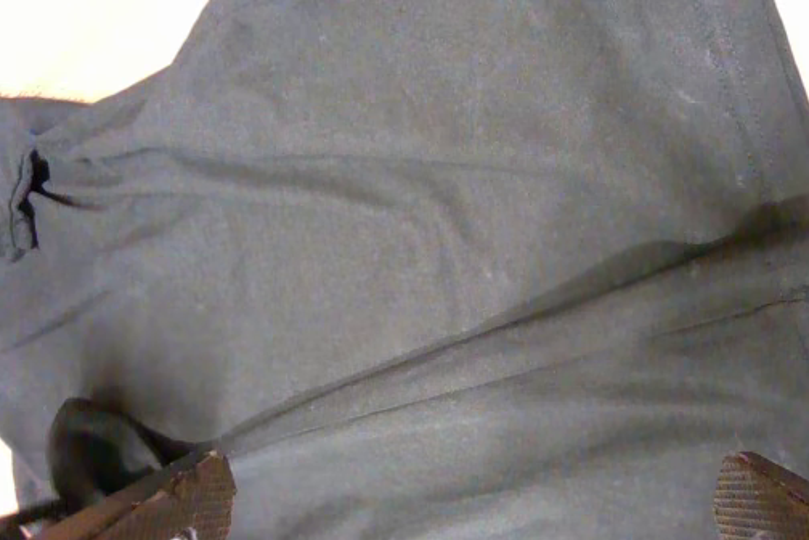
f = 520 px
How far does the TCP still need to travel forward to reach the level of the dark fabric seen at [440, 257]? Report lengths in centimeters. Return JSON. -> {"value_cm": 15.8}
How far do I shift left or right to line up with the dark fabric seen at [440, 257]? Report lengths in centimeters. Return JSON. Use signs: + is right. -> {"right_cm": -1.7}
